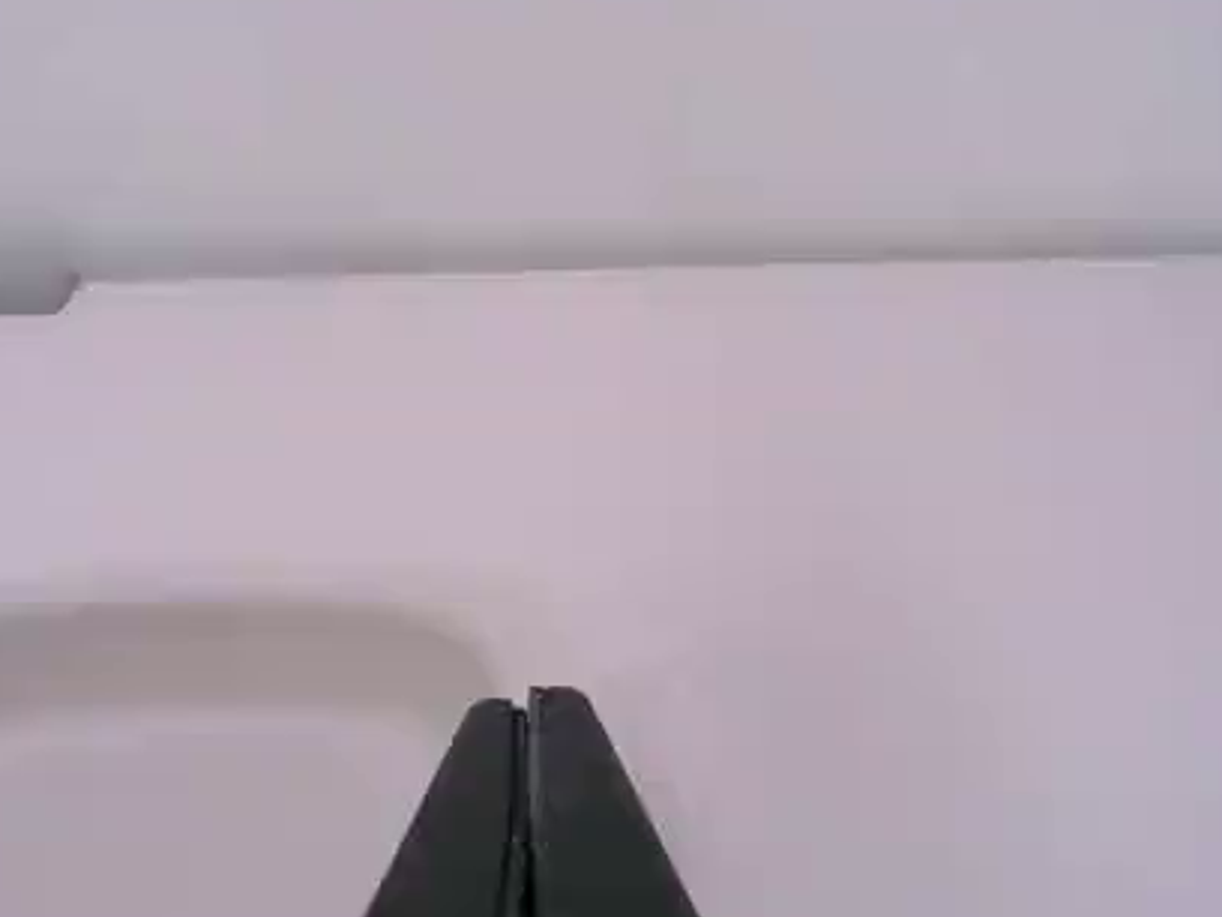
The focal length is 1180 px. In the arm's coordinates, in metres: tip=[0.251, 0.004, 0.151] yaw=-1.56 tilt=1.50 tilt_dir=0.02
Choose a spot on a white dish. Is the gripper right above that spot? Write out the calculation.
White dish: at (73, 828)
Going straight down, the gripper lands: below the picture
Gap right in the picture ≈ -0.124 m
Gap up in the picture ≈ 0.131 m
Picture right, in the arm's axes = (cos(yaw), sin(yaw)) = (cos(-1.56), sin(-1.56)) = (0.011, -1.000)
Picture up, in the arm's axes = (-sin(yaw), cos(yaw)) = (1.000, 0.011)
Move = gap right * picture right + gap up * picture up = -0.124 * (0.011, -1.000) + 0.131 * (1.000, 0.011) = (0.130, 0.125) m
New position = tip + move = (0.251, 0.004) + (0.130, 0.125) = (0.381, 0.129) m
Length of the move = sqrt(0.130^2 + 0.125^2) = 0.180 m
Lined up (within 0.02 m)? 0.180 >= 0.02, so no
